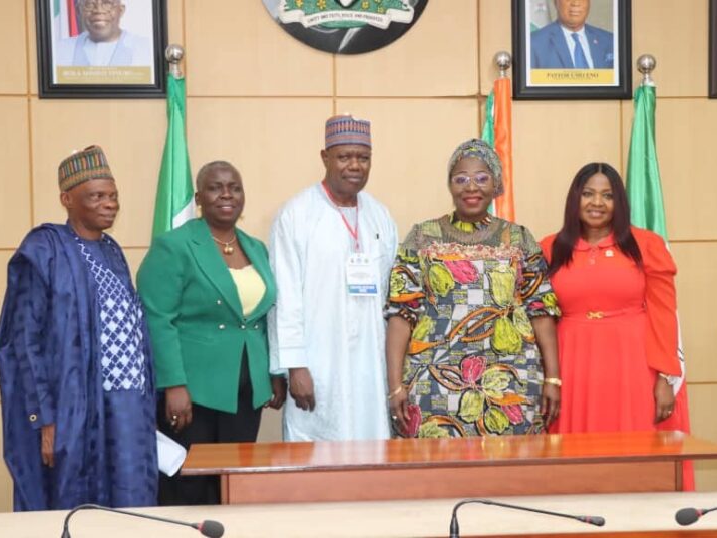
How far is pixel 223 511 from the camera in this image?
2274 millimetres

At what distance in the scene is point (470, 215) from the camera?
11.7ft

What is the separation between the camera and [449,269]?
3507 millimetres

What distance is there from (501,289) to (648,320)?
671 millimetres

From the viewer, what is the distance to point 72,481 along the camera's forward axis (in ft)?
10.2

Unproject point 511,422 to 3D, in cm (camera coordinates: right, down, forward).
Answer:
(56, 56, 344)

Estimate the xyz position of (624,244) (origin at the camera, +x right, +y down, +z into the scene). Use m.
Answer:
(1.05, -0.10, 3.70)

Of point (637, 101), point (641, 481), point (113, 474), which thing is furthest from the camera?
point (637, 101)

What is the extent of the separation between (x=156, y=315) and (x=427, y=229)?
1074 millimetres

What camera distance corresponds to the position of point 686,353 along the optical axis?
493 centimetres

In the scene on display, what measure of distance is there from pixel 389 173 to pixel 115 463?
2.19m

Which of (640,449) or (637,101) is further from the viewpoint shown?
(637,101)

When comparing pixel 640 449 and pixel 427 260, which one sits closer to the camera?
pixel 640 449

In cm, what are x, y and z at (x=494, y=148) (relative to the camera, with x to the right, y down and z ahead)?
(67, -59, 460)

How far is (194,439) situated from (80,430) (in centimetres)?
56

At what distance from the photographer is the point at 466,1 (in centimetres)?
477

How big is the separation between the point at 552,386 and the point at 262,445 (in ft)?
4.18

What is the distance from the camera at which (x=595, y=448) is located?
2564 mm

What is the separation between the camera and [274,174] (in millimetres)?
4722

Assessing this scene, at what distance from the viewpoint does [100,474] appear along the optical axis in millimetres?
3184

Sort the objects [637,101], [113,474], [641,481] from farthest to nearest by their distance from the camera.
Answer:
[637,101] > [113,474] > [641,481]

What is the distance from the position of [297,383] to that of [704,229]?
8.31 feet

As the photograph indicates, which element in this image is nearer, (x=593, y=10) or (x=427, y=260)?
(x=427, y=260)
